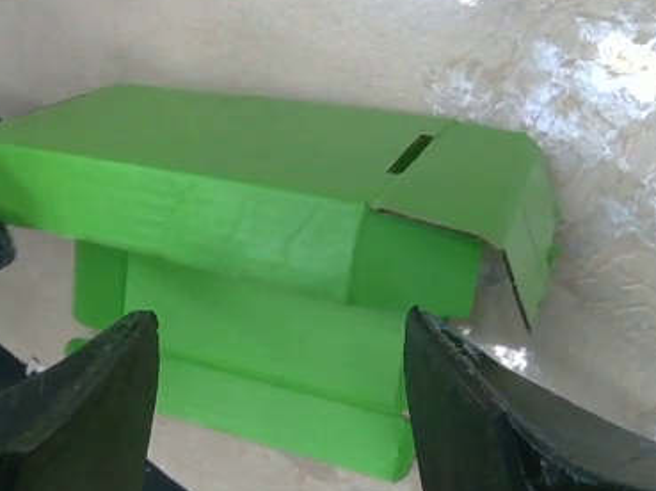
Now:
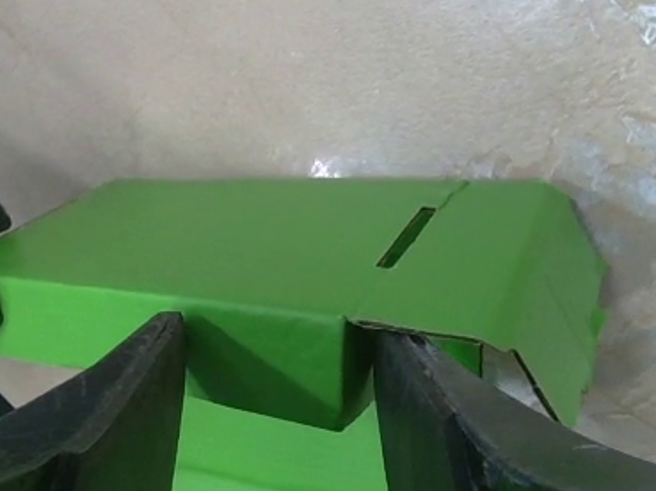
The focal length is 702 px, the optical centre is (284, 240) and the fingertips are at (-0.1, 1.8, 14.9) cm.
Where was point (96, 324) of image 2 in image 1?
[125, 200]
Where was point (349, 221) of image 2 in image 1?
[357, 135]
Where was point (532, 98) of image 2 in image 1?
[498, 7]
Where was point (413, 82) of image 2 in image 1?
[392, 0]
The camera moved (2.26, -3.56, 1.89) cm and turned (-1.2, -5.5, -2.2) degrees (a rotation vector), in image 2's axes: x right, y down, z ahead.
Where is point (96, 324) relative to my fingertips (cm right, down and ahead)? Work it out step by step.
Match in image 1: (125, 200)
Lens distortion: small
With the camera's turn undone = (125, 200) rotated by (1.2, 5.5, 2.2) degrees = (196, 181)
Shift in y = 181 − 324 = -143 px
Pixels from centre = 181 − 240 = -59 px
Depth = (focal length × move down − pixels from centre × move ahead) / shift = (702 × (-3.56) − (-59) × 1.89) / (-143) = (-2499.12 − (-111.51)) / (-143) = -2387.61 / (-143) = 16.7 cm
Right of the camera = (x − centre x) × depth / focal length = (96 − 284) × 16.7 / 702 = -4.5 cm
Down from the camera = (y − centre y) × depth / focal length = (324 − 240) × 16.7 / 702 = 2.0 cm
Offset = (right, down, depth) − fingertips = (-4.5, 2.0, 16.7) − (-0.1, 1.8, 14.9) = (-4.4, 0.2, 1.8) cm
Would closing now pinch that exact spot? maybe
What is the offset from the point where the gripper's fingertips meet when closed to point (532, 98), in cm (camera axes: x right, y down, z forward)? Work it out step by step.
Match in image 1: (498, 7)
Lens distortion: small
With the camera's turn undone = (498, 7) rotated by (1.2, 5.5, 2.2) degrees = (586, -8)
Shift in y = -8 − 98 = -106 px
Pixels from centre = -8 − 240 = -248 px
Depth = (focal length × move down − pixels from centre × move ahead) / shift = (702 × (-3.56) − (-248) × 1.89) / (-106) = (-2499.12 − (-468.72)) / (-106) = -2030.4 / (-106) = 19.2 cm
Right of the camera = (x − centre x) × depth / focal length = (532 − 284) × 19.2 / 702 = 6.8 cm
Down from the camera = (y − centre y) × depth / focal length = (98 − 240) × 19.2 / 702 = -3.9 cm
Offset = (right, down, depth) − fingertips = (6.8, -3.9, 19.2) − (-0.1, 1.8, 14.9) = (6.9, -5.7, 4.3) cm
Would closing now pinch that exact spot? no
